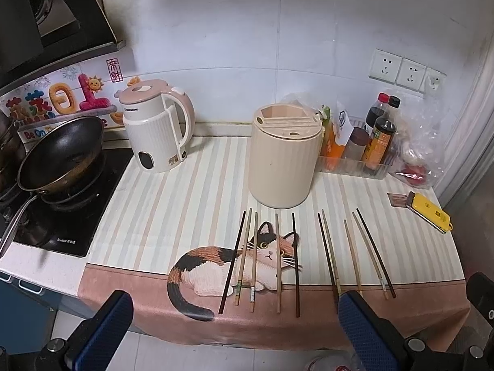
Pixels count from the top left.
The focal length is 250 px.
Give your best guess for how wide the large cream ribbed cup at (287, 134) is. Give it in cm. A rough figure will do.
Around 14 centimetres
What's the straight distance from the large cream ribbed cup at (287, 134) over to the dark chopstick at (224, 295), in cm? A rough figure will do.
Around 32 centimetres
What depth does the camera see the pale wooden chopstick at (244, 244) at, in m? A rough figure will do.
Around 0.51 metres
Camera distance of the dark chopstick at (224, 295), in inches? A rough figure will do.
Around 17 inches
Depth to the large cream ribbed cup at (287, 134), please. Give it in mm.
Around 434 millimetres
